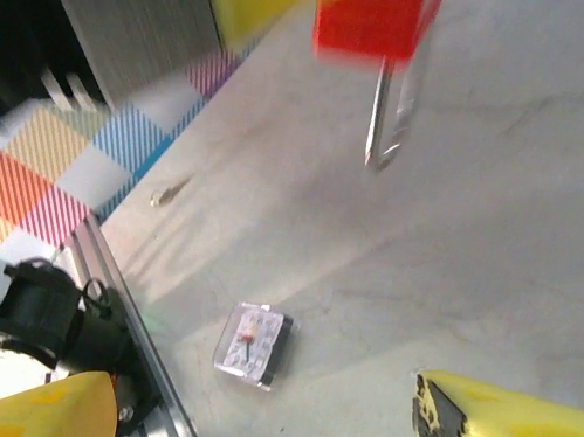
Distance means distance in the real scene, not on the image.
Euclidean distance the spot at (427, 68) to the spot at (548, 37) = 0.10 m
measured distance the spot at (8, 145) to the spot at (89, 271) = 0.22 m
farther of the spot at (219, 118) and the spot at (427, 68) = The spot at (219, 118)
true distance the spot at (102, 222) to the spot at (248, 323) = 0.45 m
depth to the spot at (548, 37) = 0.40 m
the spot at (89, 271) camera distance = 0.63 m
